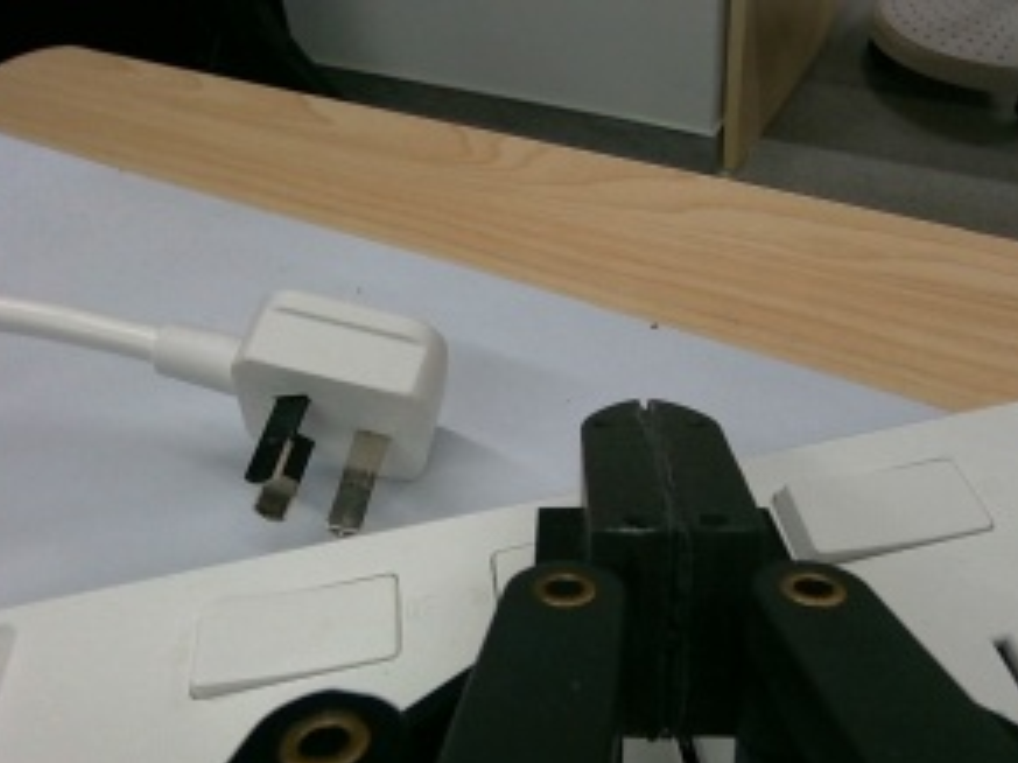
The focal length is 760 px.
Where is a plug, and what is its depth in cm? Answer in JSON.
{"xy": [341, 362], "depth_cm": 13.2}
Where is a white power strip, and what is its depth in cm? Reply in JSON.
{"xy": [47, 719], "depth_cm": 10.4}
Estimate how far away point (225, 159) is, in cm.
30.2
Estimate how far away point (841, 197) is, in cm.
127.3
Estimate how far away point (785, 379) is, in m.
0.167
